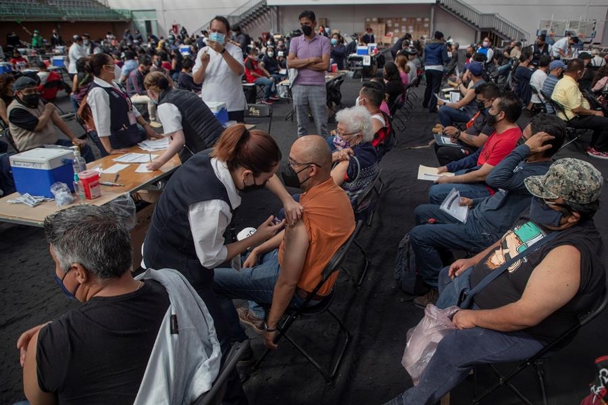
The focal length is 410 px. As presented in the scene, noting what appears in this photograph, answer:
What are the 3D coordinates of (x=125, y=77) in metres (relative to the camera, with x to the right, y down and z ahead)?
(-3.98, -2.79, 9.22)

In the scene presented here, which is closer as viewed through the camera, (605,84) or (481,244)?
(481,244)

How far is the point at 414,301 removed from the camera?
3.01m

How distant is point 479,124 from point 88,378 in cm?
469

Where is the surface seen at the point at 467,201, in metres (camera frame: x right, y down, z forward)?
(1.26, -0.01, 3.16)

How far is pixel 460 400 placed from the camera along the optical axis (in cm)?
225

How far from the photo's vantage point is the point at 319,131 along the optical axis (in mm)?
5418

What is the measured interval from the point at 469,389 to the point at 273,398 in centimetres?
110

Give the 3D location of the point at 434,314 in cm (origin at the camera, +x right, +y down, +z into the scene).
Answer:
(67, 57, 210)

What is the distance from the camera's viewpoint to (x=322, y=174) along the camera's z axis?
2137 millimetres

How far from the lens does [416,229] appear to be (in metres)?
2.89

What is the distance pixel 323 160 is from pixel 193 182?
26.4 inches

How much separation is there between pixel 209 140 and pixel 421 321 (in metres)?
2.31

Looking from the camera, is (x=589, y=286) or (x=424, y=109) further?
(x=424, y=109)

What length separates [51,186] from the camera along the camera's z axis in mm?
2869

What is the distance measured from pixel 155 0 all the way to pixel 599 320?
101ft

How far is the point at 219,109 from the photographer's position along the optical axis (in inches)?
179

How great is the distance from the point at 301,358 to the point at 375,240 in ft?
5.30

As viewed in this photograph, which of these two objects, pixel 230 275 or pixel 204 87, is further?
pixel 204 87

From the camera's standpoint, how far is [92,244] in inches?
50.6

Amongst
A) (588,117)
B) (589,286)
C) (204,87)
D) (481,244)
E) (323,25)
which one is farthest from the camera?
(323,25)

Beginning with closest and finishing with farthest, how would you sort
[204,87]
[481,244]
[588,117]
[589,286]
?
[589,286], [481,244], [204,87], [588,117]

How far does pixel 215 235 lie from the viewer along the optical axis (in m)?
1.83
